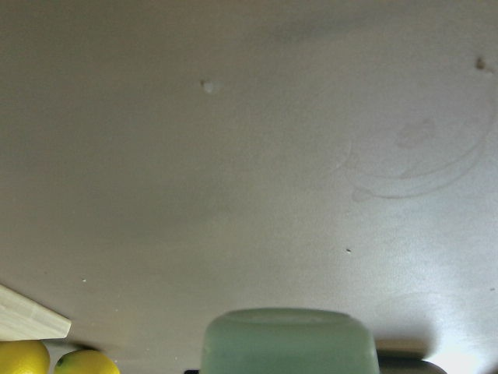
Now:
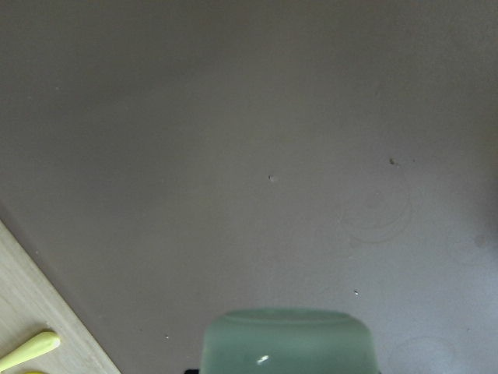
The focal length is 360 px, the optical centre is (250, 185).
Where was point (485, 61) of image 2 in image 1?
out of view
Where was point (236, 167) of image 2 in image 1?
[124, 56]
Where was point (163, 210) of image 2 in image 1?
[0, 133]
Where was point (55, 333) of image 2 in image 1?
out of view
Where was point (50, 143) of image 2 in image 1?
out of view
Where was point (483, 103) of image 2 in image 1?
out of view
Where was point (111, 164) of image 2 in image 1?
out of view
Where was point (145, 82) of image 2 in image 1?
out of view
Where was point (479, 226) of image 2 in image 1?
out of view
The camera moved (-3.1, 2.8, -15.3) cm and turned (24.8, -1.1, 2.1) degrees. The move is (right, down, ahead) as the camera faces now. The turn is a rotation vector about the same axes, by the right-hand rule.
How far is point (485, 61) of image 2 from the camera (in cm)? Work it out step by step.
Match in image 1: out of view, so can't triangulate
Depth by eye: about 24.1 cm
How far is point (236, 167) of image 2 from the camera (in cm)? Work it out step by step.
Match in image 1: (124, 56)
Lens distortion: small
Without the rotation = (124, 56) rotated by (-24.8, 1.1, -2.1) degrees = (137, 222)
Shift in x = 137 - 236 = -99 px
Pixels from centre = 137 - 250 = -113 px
Depth = (focal length * move right - pixels from centre * move ahead) / shift = (360 * (-3.1) - (-113) * (-15.3)) / (-99) = (-1116 - 1728.9) / (-99) = -2844.9 / (-99) = 28.7 cm
